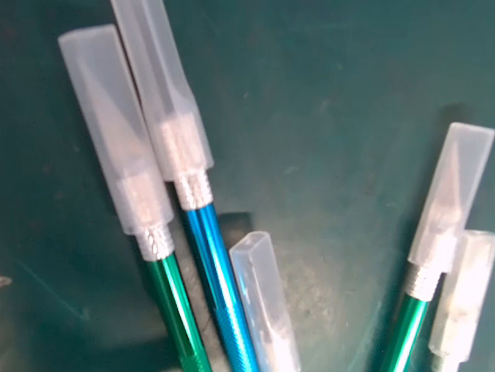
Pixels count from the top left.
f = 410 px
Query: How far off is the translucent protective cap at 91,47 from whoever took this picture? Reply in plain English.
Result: Looking through the camera, the translucent protective cap at 91,47 is about 3.4 inches away.
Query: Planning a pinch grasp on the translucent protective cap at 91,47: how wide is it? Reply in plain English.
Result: The width of the translucent protective cap at 91,47 is 0.5 inches.
